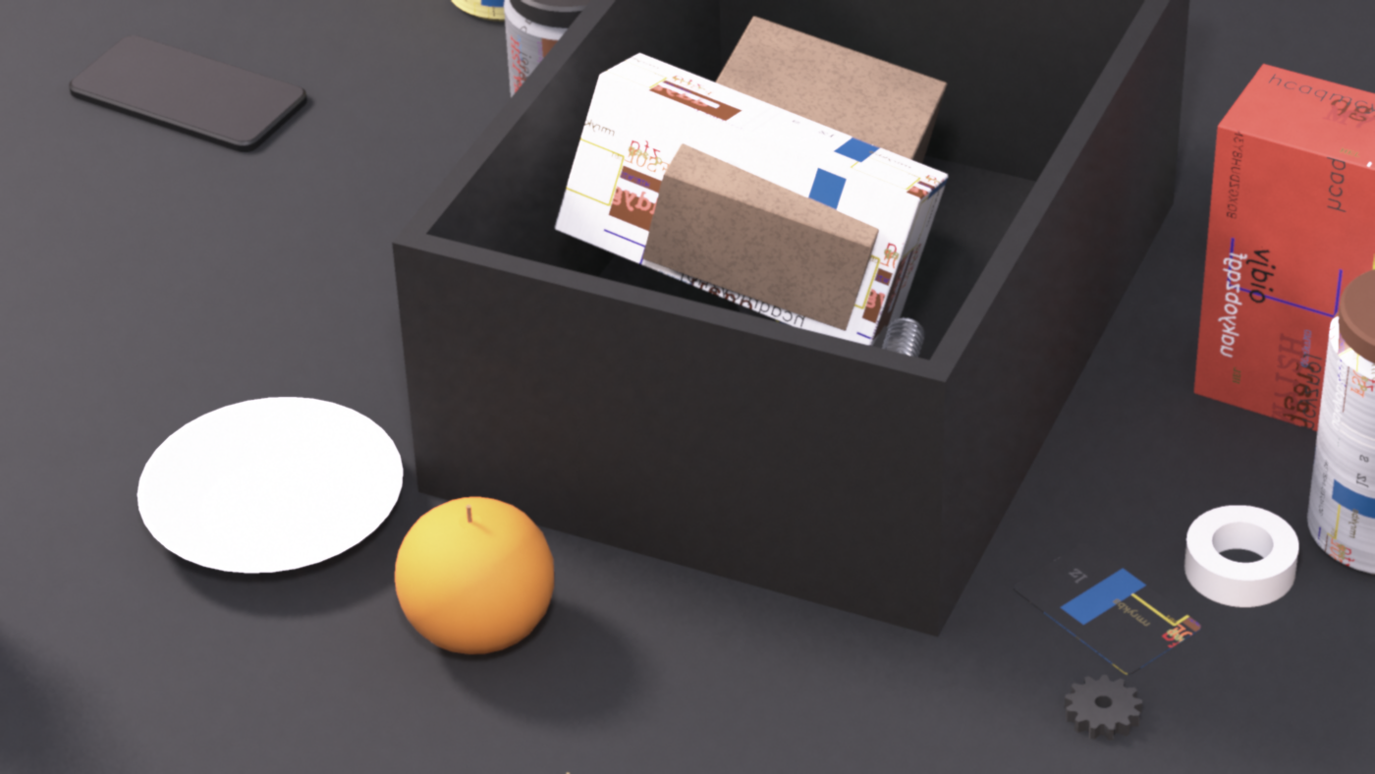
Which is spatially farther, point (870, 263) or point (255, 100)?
point (255, 100)

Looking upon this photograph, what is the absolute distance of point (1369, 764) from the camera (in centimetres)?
164.4

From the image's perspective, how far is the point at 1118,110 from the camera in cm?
181.0

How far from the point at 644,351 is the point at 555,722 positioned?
19.1 centimetres

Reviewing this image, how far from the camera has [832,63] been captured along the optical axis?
6.079ft

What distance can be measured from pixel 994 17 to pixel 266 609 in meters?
0.557

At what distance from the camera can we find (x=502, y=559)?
5.499 ft

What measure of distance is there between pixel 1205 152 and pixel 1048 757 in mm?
522

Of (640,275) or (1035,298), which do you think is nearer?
(1035,298)

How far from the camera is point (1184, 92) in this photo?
6.848 feet

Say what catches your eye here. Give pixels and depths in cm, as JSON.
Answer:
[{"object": "plate", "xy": [270, 484], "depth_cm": 182.1}, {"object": "box", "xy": [770, 219], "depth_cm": 173.5}]

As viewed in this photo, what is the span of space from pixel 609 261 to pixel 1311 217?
1.407ft

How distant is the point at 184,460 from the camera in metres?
1.822

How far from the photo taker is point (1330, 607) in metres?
1.730

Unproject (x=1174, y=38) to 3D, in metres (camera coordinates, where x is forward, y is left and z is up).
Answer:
(1.894, -0.275, 0.197)

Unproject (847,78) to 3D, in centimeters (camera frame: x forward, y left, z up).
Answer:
(184.4, -8.8, 17.0)

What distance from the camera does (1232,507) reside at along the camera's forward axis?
1763mm
